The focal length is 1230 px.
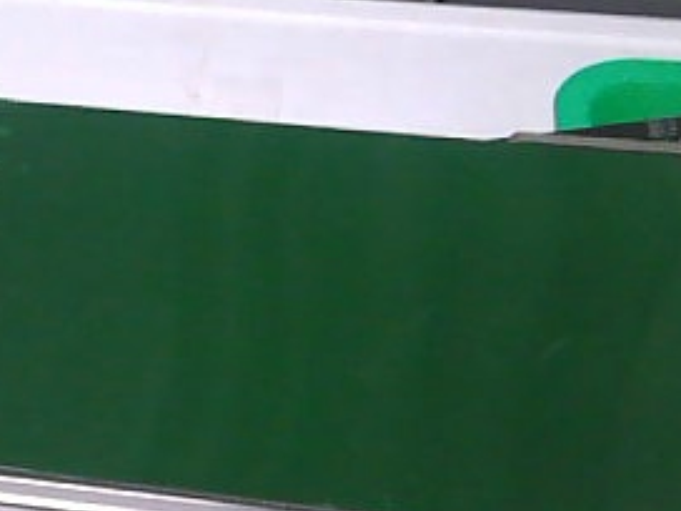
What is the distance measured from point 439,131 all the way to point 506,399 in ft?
0.687

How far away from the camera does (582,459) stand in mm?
311

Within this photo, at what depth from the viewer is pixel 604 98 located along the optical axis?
0.489 meters

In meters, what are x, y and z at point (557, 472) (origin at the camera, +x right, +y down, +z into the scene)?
(0.053, 0.053, 0.308)

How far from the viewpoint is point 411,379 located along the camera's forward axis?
1.073 ft

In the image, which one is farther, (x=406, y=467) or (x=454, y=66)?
(x=454, y=66)

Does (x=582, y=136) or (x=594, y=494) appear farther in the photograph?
(x=582, y=136)

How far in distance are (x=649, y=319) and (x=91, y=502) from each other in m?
0.160

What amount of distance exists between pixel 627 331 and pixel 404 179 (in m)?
0.083

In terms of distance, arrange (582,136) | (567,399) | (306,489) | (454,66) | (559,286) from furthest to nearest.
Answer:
(454,66) → (582,136) → (559,286) → (567,399) → (306,489)

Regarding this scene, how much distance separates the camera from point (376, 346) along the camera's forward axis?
0.334 meters

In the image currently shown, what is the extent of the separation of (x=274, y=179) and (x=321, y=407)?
0.295ft

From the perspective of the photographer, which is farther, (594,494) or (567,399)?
(567,399)

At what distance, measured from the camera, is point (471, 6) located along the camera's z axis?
58.7 centimetres

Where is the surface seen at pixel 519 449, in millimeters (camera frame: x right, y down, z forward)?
(44, 48, 313)

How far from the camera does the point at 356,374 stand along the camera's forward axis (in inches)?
12.88

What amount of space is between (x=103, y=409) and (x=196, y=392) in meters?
0.025

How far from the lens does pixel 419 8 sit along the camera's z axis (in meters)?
0.574

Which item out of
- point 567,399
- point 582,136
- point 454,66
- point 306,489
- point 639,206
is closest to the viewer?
point 306,489

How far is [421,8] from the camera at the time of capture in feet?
1.882

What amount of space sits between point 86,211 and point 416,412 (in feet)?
0.388

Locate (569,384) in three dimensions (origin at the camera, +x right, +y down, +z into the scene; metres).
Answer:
(0.059, 0.034, 0.329)

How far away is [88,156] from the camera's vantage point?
382 millimetres
